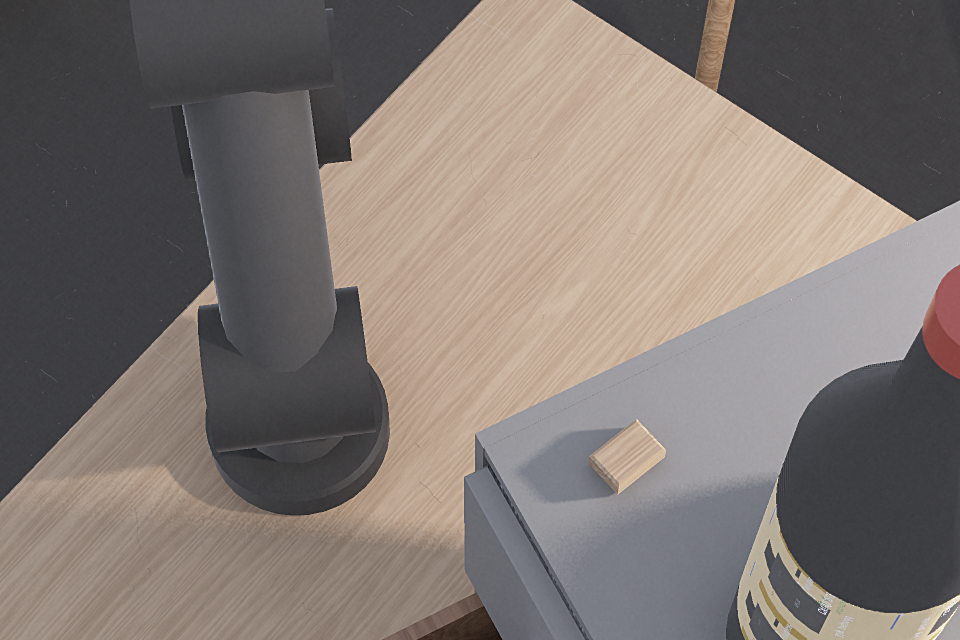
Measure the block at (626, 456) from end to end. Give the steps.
Real size ≈ 2.8 cm
Opposite edges: (602, 476), (652, 436)
Size in the image = √((652 − 602)² + (476 − 436)²) = 64 px
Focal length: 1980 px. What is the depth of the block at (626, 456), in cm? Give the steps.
Depth = focal length × real size / size in the image = 1980 × 2.8 / 64 = 86.6 cm
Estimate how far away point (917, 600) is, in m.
0.65
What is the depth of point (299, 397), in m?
1.30
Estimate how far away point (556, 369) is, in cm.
146.7
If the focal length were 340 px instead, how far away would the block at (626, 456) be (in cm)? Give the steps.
Depth = focal length × real size / size in the image = 340 × 2.8 / 64 = 14.9 cm
